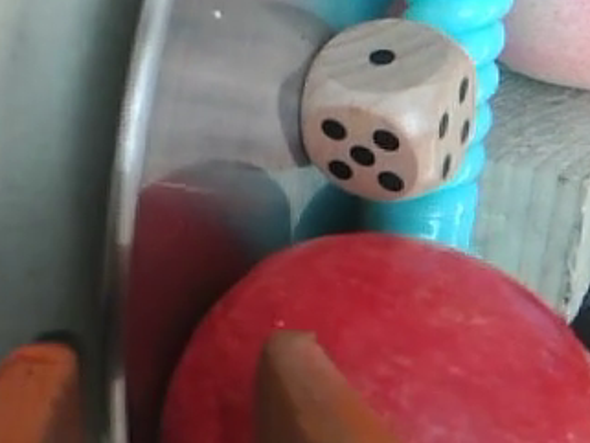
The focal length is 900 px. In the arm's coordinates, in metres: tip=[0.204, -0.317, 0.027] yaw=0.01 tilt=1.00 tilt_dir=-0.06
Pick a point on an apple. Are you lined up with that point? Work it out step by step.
Apple: at (445, 363)
Where the gripper would land, going straight down: (107, 366)
Gap right in the picture ≈ 0.038 m
Gap up in the picture ≈ -0.008 m
Picture right, in the arm's axes = (cos(yaw), sin(yaw)) = (cos(0.01), sin(0.01)) = (1.000, 0.010)
Picture up, in the arm's axes = (-sin(yaw), cos(yaw)) = (-0.010, 1.000)
Move = gap right · picture right + gap up · picture up = 0.038 · (1.000, 0.010) + (-0.008) · (-0.010, 1.000) = (0.038, -0.008) m
New position = tip + move = (0.204, -0.317) + (0.038, -0.008) = (0.242, -0.325) m
Length of the move = √(0.038² + (-0.008)²) = 0.039 m
Lined up (within 0.02 m)? 0.039 ≥ 0.02, so no
